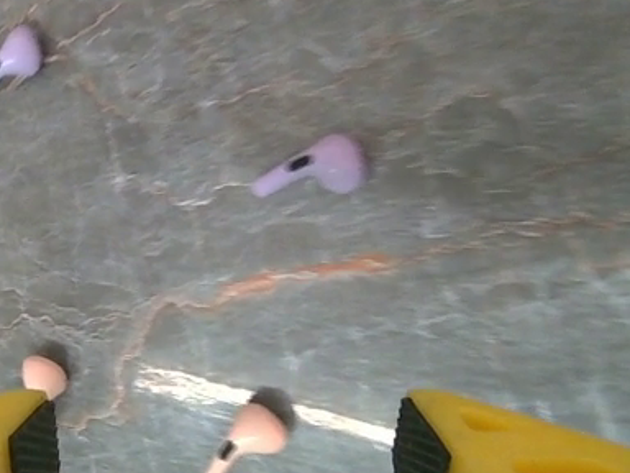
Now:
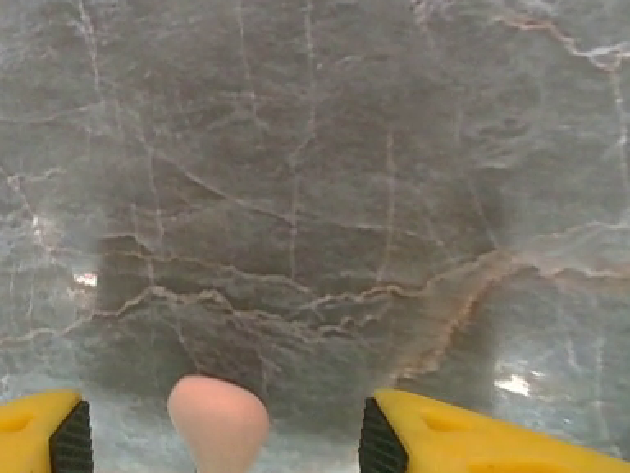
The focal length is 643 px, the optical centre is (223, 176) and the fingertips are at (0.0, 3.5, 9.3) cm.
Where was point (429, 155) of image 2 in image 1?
[125, 250]
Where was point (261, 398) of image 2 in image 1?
[66, 371]
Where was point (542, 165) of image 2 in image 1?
[170, 254]
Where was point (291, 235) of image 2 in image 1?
[75, 288]
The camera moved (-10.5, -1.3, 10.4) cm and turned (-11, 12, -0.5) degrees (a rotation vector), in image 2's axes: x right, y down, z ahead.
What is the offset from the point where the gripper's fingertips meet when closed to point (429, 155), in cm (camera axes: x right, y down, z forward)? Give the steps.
Same point in image 1: (125, 250)
Lens distortion: small
With the camera's turn undone = (125, 250) rotated by (11, -12, 0.5) degrees = (-19, 125)
Parallax in x = -19 - 429 = -448 px
Pixels from centre = -19 - 223 = -242 px
Depth = (focal length · move right - pixels from centre · move ahead) / parallax = (643 · (-10.5) - (-242) · 10.4) / (-448) = (-6751.5 - (-2516.8)) / (-448) = -4234.7 / (-448) = 9.5 cm
Right of the camera = (x - centre x) · depth / focal length = (429 - 223) · 9.5 / 643 = 3.0 cm
Down from the camera = (y - centre y) · depth / focal length = (155 - 176) · 9.5 / 643 = -0.3 cm
From the fingertips = (right, down, depth) - fingertips = (3.0, -0.3, 9.5) - (0.0, 3.5, 9.3) = (3.0, -3.8, 0.2) cm
Would closing now pinch that exact spot? no
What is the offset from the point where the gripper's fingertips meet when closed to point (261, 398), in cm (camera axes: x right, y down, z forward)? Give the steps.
Same point in image 1: (66, 371)
Lens distortion: small
With the camera's turn undone = (66, 371) rotated by (11, -12, 0.5) degrees = (-79, 249)
Parallax in x = -79 - 261 = -340 px
Pixels from centre = -79 - 223 = -302 px
Depth = (focal length · move right - pixels from centre · move ahead) / parallax = (643 · (-10.5) - (-302) · 10.4) / (-340) = (-6751.5 - (-3140.8)) / (-340) = -3610.7 / (-340) = 10.6 cm
Right of the camera = (x - centre x) · depth / focal length = (261 - 223) · 10.6 / 643 = 0.6 cm
Down from the camera = (y - centre y) · depth / focal length = (398 - 176) · 10.6 / 643 = 3.7 cm
From the fingertips = (right, down, depth) - fingertips = (0.6, 3.7, 10.6) - (0.0, 3.5, 9.3) = (0.6, 0.2, 1.3) cm
Would closing now pinch that exact spot? maybe
